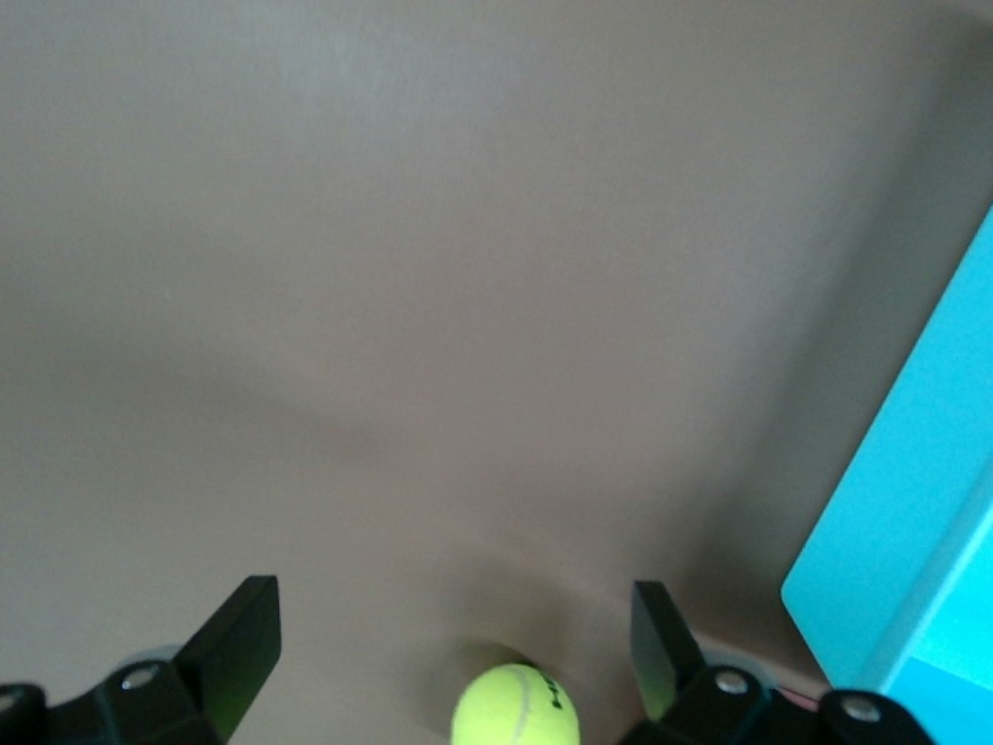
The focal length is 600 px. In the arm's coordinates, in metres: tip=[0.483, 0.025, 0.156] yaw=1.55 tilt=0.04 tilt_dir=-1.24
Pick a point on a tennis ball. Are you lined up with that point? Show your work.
Tennis ball: at (512, 705)
Where the gripper would land: (489, 448)
Gap right in the picture ≈ 0.012 m
Gap up in the picture ≈ -0.121 m
Picture right, in the arm's axes = (cos(yaw), sin(yaw)) = (cos(1.55), sin(1.55)) = (0.021, 1.000)
Picture up, in the arm's axes = (-sin(yaw), cos(yaw)) = (-1.000, 0.021)
Move = gap right * picture right + gap up * picture up = 0.012 * (0.021, 1.000) + (-0.121) * (-1.000, 0.021) = (0.121, 0.009) m
New position = tip + move = (0.483, 0.025) + (0.121, 0.009) = (0.604, 0.034) m
Length of the move = sqrt(0.121^2 + 0.009^2) = 0.121 m
Lined up (within 0.02 m)? 0.121 >= 0.02, so no
